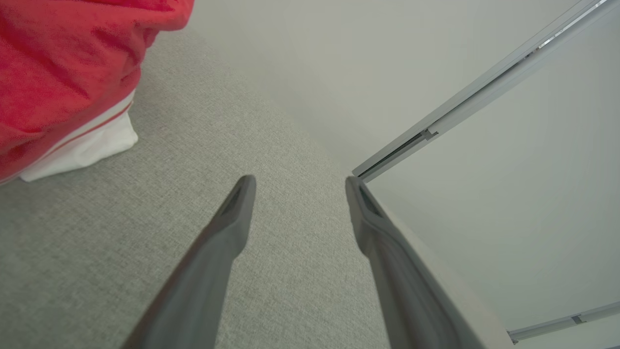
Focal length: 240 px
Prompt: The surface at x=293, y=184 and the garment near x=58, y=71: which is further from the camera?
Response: the surface at x=293, y=184

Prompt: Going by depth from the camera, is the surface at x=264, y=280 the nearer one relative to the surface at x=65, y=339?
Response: no

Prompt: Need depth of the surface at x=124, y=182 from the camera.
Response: 6.3 inches

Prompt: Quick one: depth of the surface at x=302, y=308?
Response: 7.7 inches

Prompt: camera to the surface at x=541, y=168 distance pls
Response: 26.1 inches

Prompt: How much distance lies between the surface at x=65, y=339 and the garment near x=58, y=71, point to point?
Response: 4.8 inches

